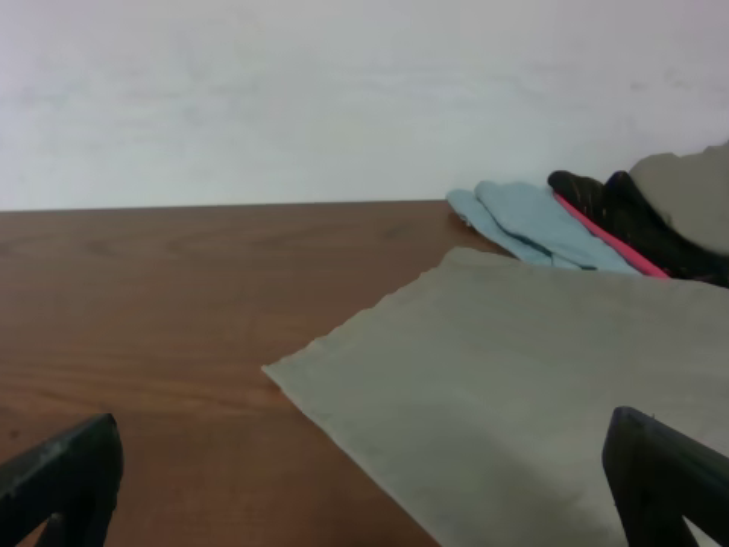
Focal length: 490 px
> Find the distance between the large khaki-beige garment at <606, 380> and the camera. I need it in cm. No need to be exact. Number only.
33
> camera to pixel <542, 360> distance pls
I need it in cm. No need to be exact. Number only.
35
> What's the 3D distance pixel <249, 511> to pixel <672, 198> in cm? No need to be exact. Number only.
46
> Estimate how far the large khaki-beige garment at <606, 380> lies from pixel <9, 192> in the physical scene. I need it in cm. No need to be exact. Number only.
71
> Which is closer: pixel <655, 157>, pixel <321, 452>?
pixel <321, 452>
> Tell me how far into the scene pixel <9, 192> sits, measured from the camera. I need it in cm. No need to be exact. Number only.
62
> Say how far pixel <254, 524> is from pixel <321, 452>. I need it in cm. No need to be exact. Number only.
6
